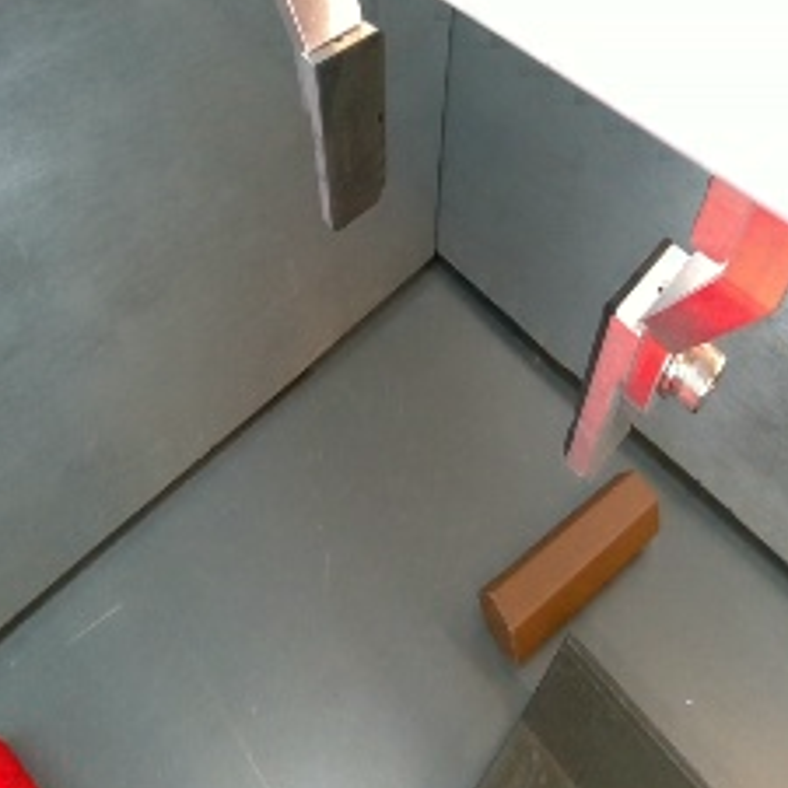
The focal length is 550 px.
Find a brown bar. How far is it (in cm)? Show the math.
Location: (527, 604)
Edge pixels: (494, 632), (654, 495)
Apparent span = √((654 - 494)² + (632 - 495)²) = 211 px
True span ≈ 10.2 cm
Depth = focal length × true span / apparent span = 550 × 10.2 / 211 = 26.6 cm
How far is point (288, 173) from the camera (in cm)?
34.8
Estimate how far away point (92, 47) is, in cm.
29.1
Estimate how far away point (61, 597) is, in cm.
29.5
